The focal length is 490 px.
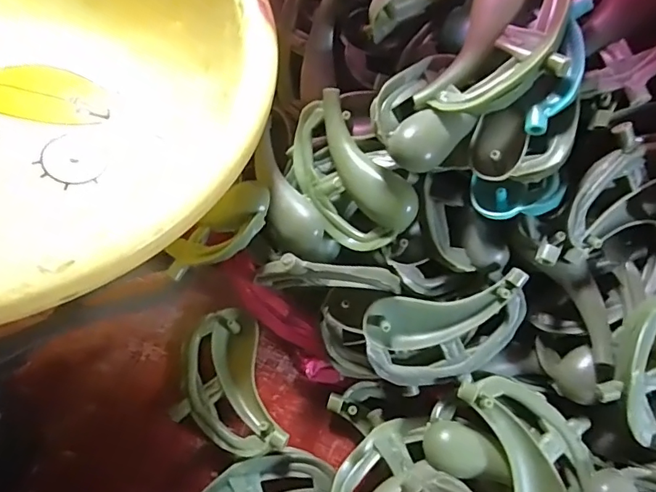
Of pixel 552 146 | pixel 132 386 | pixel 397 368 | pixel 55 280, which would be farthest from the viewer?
pixel 132 386

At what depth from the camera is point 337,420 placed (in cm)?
22.3

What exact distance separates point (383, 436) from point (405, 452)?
10 millimetres

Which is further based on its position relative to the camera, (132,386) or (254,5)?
(132,386)

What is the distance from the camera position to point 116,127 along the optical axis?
0.25 metres

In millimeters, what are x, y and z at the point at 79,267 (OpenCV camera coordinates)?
(-74, 6, 148)

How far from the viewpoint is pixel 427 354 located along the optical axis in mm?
204

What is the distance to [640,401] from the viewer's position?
0.18 meters

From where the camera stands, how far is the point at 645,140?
0.603ft

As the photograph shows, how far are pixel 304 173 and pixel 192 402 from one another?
0.11 meters

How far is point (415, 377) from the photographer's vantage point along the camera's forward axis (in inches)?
7.81

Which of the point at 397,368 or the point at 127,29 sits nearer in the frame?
the point at 397,368

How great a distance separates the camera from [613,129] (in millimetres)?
180

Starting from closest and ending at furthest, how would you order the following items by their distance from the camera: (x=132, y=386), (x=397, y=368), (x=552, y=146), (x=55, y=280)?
(x=55, y=280) → (x=552, y=146) → (x=397, y=368) → (x=132, y=386)

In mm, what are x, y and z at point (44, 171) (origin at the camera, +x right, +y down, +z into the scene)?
(-134, -35, 236)

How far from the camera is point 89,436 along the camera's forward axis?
0.730 ft

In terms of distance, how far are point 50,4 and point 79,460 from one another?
9.26 inches

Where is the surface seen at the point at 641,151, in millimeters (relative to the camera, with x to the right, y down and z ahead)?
(118, -36, 181)

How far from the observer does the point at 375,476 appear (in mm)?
195

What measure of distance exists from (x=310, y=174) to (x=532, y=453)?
0.468 feet

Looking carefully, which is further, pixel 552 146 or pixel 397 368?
pixel 397 368

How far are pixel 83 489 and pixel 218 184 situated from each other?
0.15m

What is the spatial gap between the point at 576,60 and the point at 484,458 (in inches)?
6.02
